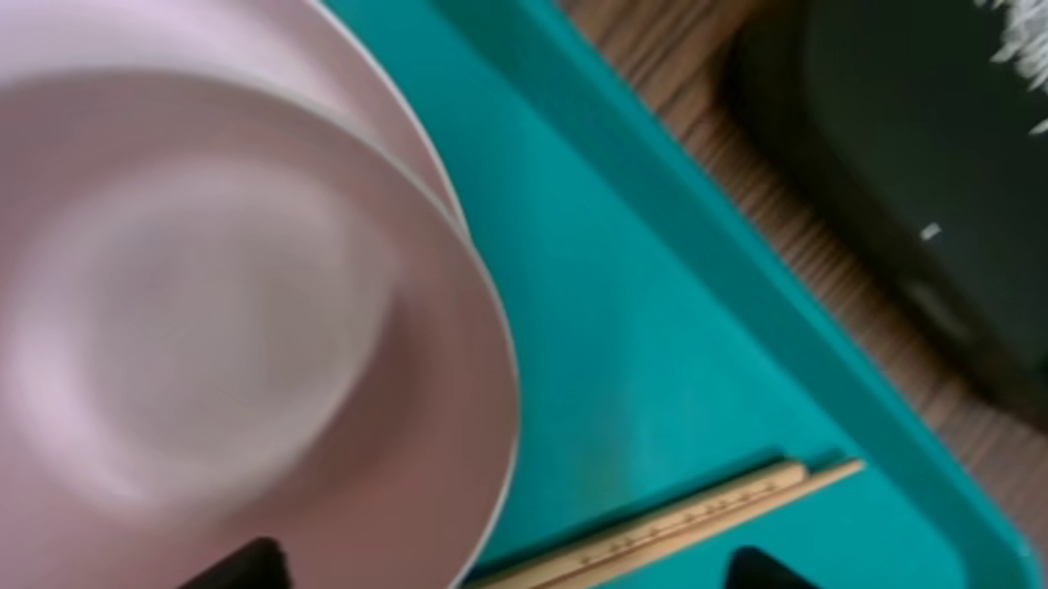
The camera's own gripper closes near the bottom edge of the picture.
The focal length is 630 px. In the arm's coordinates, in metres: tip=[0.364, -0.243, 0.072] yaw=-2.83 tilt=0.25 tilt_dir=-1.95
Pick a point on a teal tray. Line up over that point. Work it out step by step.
Teal tray: at (695, 373)
Going straight down, the gripper lands at: (467, 439)
Error right in the picture ≈ 0.069 m
Error up in the picture ≈ 0.004 m
Picture right, in the arm's axes = (cos(yaw), sin(yaw)) = (cos(-2.83), sin(-2.83)) = (-0.952, -0.307)
Picture up, in the arm's axes = (-sin(yaw), cos(yaw)) = (0.307, -0.952)
Move = error right × picture right + error up × picture up = 0.069 × (-0.952, -0.307) + 0.004 × (0.307, -0.952) = (-0.064, -0.025) m
New position = tip + move = (0.364, -0.243) + (-0.064, -0.025) = (0.300, -0.268) m
Length of the move = √((-0.064)² + (-0.025)²) = 0.069 m
Lined up to begin with (within 0.02 m)? 0.069 ≥ 0.02, so no
